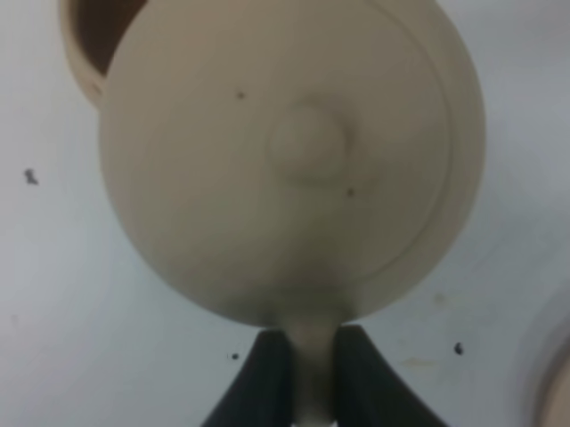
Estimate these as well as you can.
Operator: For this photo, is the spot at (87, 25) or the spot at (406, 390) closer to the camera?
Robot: The spot at (406, 390) sits closer.
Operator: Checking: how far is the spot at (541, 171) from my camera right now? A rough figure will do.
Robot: 24 cm, roughly.
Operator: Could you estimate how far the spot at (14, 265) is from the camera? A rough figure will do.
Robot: It's about 20 cm away.
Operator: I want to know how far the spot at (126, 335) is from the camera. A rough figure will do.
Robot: I'd say 21 cm.
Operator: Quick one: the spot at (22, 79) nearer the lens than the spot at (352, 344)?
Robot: nope
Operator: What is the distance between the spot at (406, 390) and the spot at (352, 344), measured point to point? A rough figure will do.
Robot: I get 2 cm.
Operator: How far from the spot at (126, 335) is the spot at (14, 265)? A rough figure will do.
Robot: Close to 5 cm.
